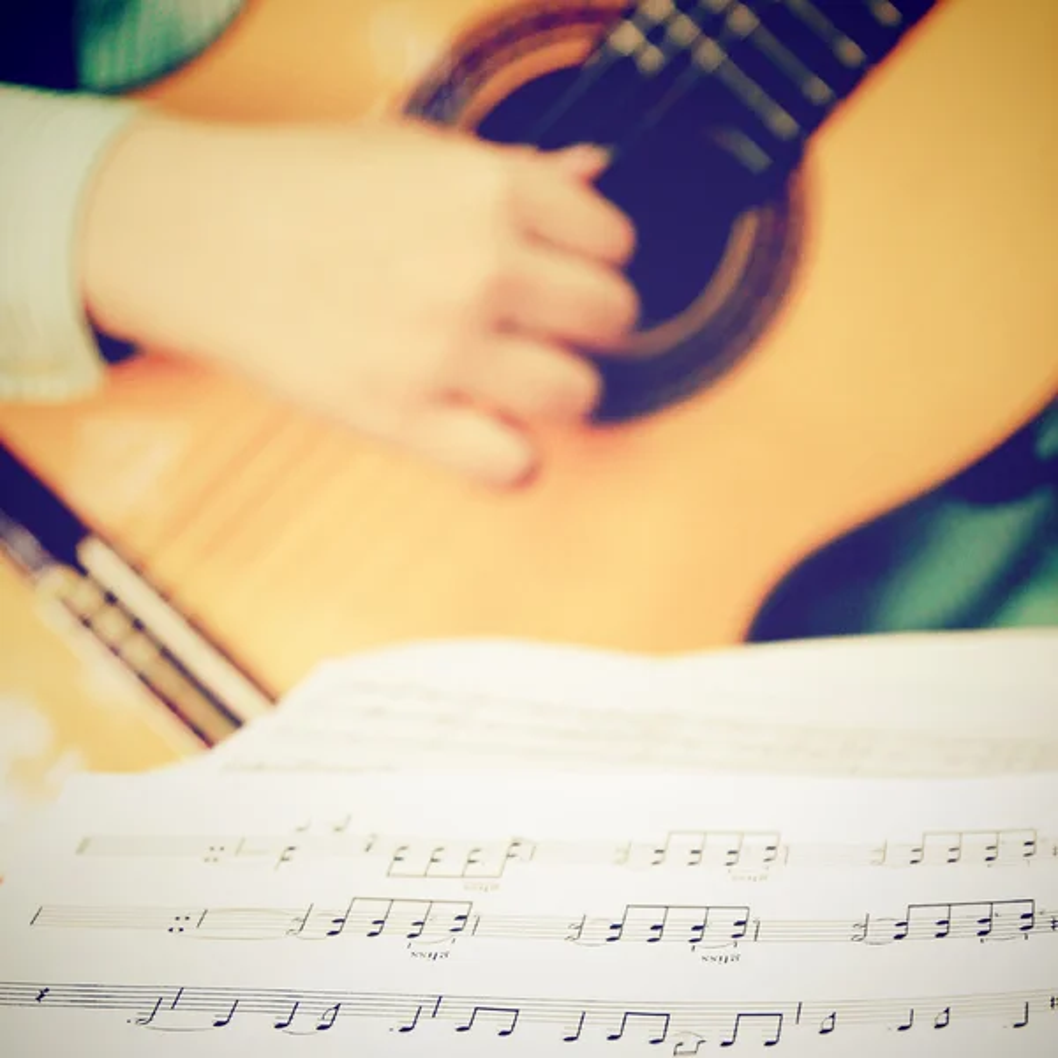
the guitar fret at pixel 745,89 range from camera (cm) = 49.2
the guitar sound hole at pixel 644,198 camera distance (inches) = 20.0
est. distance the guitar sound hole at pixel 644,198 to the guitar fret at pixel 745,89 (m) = 0.045
